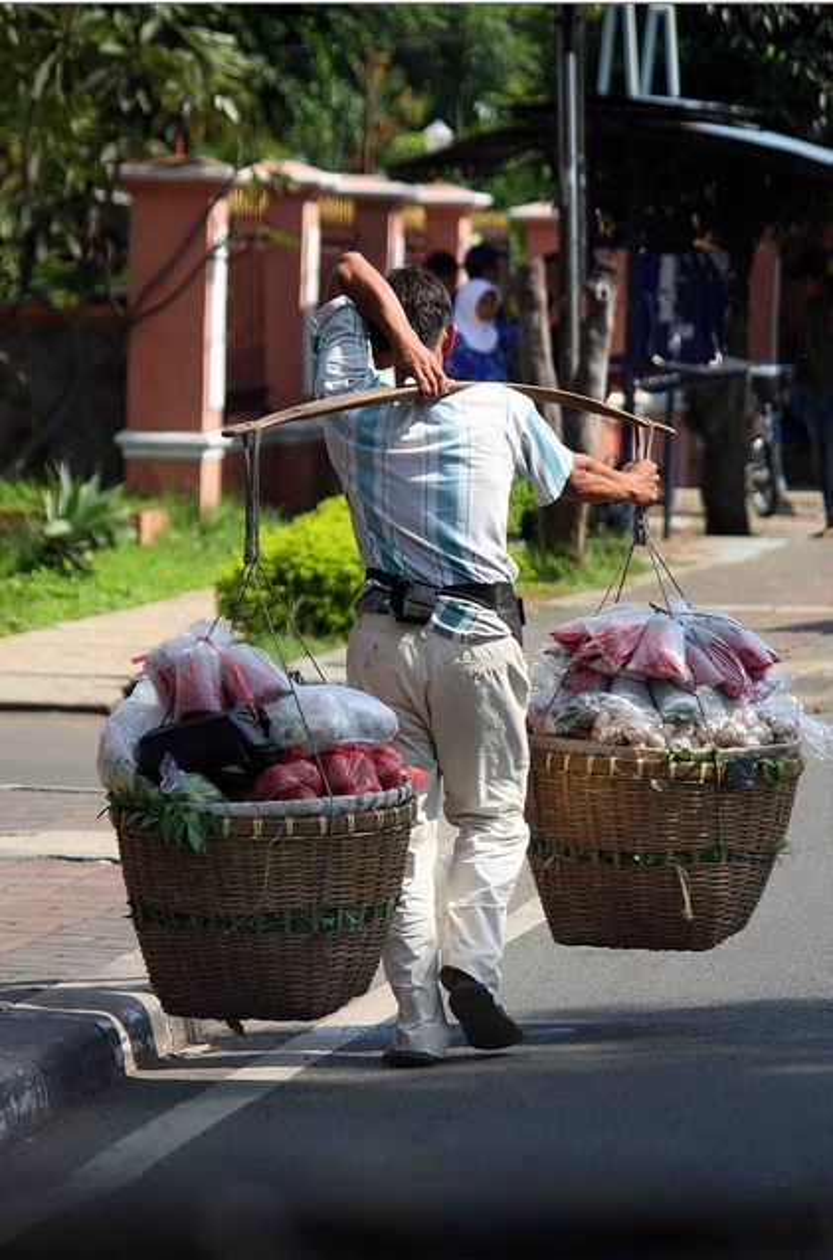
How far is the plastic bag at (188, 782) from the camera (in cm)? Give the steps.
Edge pixels: (160, 764), (223, 801)
Physical size ≈ 15.7 cm
Apparent size = sqrt((223 - 160)^2 + (801 - 764)^2) = 73 px
Focal length ≈ 4940 px
Distance from the camera = focal length * physical size / apparent size = 4940 * 15.7 / 73 = 1062.4 cm
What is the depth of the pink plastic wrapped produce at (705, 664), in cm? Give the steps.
Edge pixels: (690, 639), (714, 688)
Physical size ≈ 13.3 cm
Apparent size = sqrt((714 - 690)^2 + (688 - 639)^2) = 55 px
Distance from the camera = focal length * physical size / apparent size = 4940 * 13.3 / 55 = 1194.6 cm
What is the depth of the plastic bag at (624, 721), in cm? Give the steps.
Edge pixels: (593, 722), (665, 739)
Physical size ≈ 18.0 cm
Apparent size = sqrt((665 - 593)^2 + (739 - 722)^2) = 74 px
Distance from the camera = focal length * physical size / apparent size = 4940 * 18.0 / 74 = 1201.6 cm
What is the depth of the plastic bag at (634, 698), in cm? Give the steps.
Edge pixels: (610, 686), (658, 716)
Physical size ≈ 14.1 cm
Apparent size = sqrt((658 - 610)^2 + (716 - 686)^2) = 57 px
Distance from the camera = focal length * physical size / apparent size = 4940 * 14.1 / 57 = 1222.0 cm
